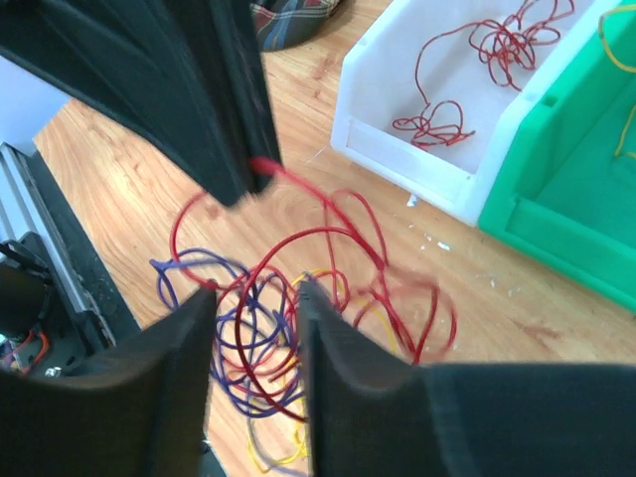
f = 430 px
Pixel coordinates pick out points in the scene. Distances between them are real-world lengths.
How far from the spot at pixel 344,326 is the spot at pixel 217,433?
About 0.239 m, straight-line.
Which is closest to the camera between the spot at pixel 476,346 and the spot at pixel 341,147?
The spot at pixel 476,346 sits closer.
The spot at pixel 317,420 and the spot at pixel 217,433: which one is nearer to the camera?
The spot at pixel 317,420 is nearer the lens.
Report the depth value at the spot at pixel 518,379.
About 0.035 m from the camera.
What's the range from the camera to the spot at pixel 344,326?
It's 0.102 m away.
Give an estimate of the distance between the spot at pixel 317,420 and the spot at pixel 476,346.
I get 0.206 m.
Camera distance of the spot at pixel 37,151?
It's roughly 0.564 m from the lens.
What's the as-the-crow-flies distance from the spot at pixel 37,151 to the spot at pixel 518,379?
Roughly 0.684 m in a straight line.
